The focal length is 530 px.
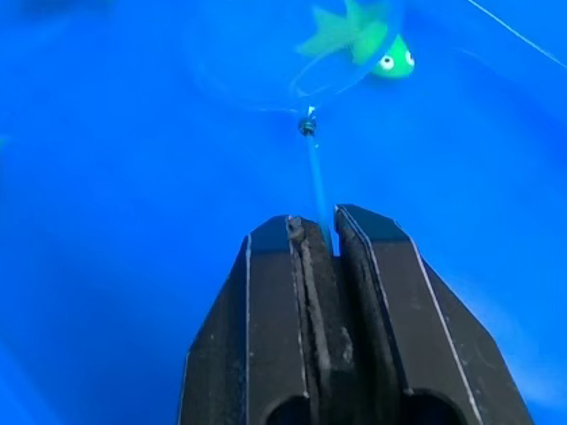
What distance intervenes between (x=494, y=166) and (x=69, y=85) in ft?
0.478

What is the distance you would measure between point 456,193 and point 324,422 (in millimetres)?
120

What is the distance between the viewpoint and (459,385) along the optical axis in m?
0.057

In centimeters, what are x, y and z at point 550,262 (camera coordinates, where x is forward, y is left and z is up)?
(15.8, -8.0, -1.5)

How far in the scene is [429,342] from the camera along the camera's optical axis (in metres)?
0.061

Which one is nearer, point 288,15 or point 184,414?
point 184,414

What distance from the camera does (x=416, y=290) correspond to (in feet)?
0.222

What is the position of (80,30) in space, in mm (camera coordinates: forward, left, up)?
(188, 74, 66)

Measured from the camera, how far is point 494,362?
0.062m

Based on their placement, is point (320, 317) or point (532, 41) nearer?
point (320, 317)

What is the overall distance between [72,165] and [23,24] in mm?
59

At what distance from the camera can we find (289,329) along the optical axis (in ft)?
0.201

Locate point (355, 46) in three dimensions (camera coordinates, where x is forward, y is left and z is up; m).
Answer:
(0.173, -0.024, 0.055)

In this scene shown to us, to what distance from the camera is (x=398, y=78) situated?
176mm

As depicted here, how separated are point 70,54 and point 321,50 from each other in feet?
0.293

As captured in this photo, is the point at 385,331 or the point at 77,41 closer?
the point at 385,331

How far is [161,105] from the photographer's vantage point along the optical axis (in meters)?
0.177

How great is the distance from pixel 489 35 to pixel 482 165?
0.046 metres

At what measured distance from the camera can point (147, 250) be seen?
161mm

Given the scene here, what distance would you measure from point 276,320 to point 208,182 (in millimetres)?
109

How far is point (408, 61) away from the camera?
17.1 cm
